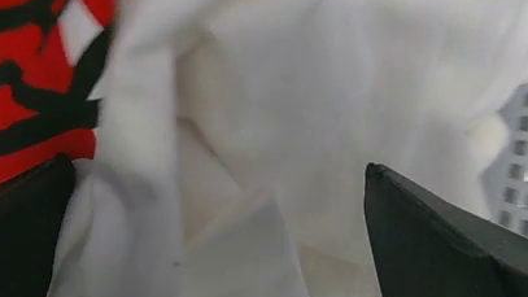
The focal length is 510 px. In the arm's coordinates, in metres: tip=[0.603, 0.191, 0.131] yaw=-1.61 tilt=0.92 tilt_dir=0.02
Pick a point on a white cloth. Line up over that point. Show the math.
White cloth: pixel (330, 18)
Where the gripper would land: (223, 167)
Gap right in the image: about 0.033 m
Gap up in the image: about 0.046 m
Image right, in the arm's axes = (cos(yaw), sin(yaw)) = (cos(-1.61), sin(-1.61)) = (-0.039, -0.999)
Image up, in the arm's axes = (-sin(yaw), cos(yaw)) = (0.999, -0.039)
Move = gap right * image right + gap up * image up = 0.033 * (-0.039, -0.999) + 0.046 * (0.999, -0.039) = (0.045, -0.035) m
New position = tip + move = (0.603, 0.191) + (0.045, -0.035) = (0.648, 0.156) m
Length of the move = sqrt(0.045^2 + (-0.035)^2) = 0.057 m
Lined up before moving (within 0.02 m)? 0.057 >= 0.02, so no
